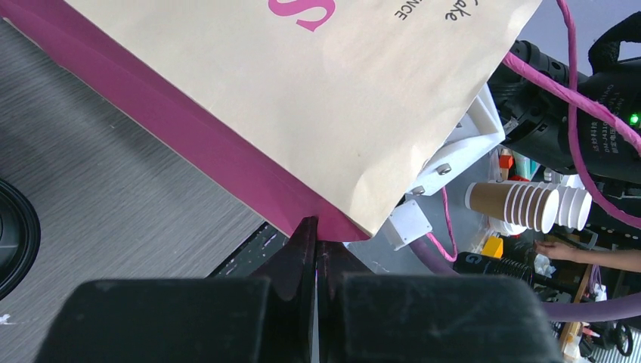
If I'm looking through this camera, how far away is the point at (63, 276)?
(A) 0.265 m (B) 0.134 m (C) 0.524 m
A
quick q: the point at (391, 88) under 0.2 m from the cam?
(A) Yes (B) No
A
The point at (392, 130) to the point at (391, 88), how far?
0.013 m
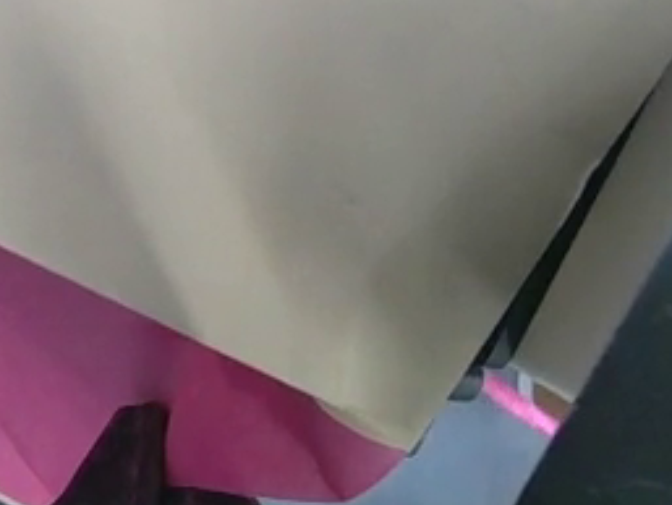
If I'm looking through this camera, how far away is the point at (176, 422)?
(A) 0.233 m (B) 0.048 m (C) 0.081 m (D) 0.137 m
D
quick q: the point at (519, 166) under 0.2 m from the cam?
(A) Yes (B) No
A
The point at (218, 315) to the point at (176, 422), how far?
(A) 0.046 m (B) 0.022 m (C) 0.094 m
B
